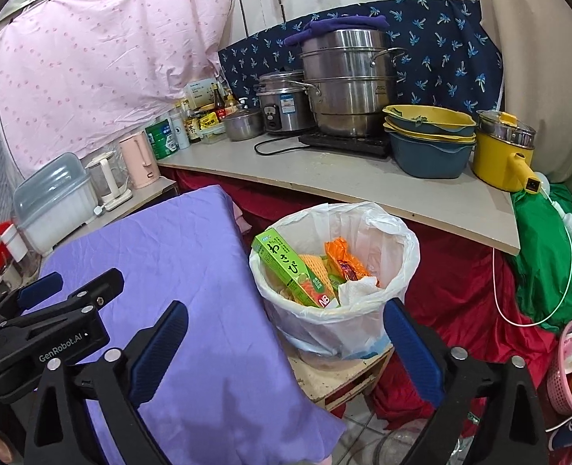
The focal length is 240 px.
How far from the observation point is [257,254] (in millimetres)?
377

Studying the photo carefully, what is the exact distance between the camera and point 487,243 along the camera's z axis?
300mm

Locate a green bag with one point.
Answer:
[549, 254]

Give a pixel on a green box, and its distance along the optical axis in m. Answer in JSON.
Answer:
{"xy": [289, 270], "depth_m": 0.351}

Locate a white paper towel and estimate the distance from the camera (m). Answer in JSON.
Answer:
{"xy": [358, 288], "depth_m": 0.338}

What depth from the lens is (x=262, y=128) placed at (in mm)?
984

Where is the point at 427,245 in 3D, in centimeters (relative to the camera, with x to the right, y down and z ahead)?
(32.6, 2.9, 49.6)

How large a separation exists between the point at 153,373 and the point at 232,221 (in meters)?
0.480

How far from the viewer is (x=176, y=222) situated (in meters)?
0.559

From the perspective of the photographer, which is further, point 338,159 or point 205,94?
point 205,94

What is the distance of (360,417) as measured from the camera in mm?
692

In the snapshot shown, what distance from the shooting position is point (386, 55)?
0.459 m

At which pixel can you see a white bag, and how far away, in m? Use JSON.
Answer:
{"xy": [395, 231], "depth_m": 0.364}

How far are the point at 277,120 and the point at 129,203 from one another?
668mm

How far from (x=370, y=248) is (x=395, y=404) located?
1.910 feet

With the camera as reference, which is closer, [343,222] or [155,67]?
[343,222]

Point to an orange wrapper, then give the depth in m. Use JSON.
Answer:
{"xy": [344, 264], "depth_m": 0.433}

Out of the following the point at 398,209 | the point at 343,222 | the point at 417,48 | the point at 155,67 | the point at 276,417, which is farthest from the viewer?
the point at 155,67

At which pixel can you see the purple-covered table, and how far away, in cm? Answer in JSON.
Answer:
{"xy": [159, 254], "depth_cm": 46.1}

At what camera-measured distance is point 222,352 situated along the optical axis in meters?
0.275

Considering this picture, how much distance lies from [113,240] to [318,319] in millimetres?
583

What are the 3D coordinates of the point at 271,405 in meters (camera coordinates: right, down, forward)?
(-0.016, 0.186, 0.216)

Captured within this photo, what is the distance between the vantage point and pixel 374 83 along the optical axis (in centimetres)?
51.4
